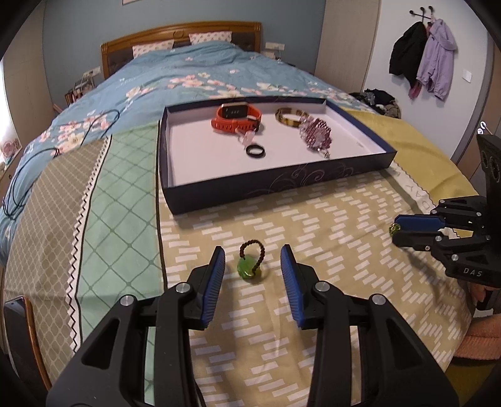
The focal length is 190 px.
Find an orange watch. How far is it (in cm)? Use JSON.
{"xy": [247, 122], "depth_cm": 23.6}
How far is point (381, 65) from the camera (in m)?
1.186
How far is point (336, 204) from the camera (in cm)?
17.8
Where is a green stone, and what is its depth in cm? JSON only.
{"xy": [244, 267], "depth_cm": 12.3}
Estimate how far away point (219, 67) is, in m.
1.001
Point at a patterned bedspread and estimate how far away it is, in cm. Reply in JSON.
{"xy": [112, 239], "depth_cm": 13.0}
